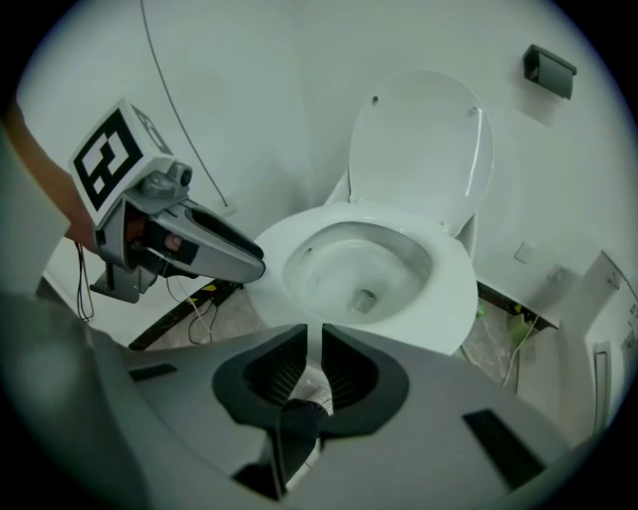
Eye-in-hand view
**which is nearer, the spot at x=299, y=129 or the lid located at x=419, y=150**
It's the lid located at x=419, y=150.

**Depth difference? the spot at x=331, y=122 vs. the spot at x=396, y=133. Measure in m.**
Around 0.333 m deeper.

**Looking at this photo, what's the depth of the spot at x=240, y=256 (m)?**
0.126 m.

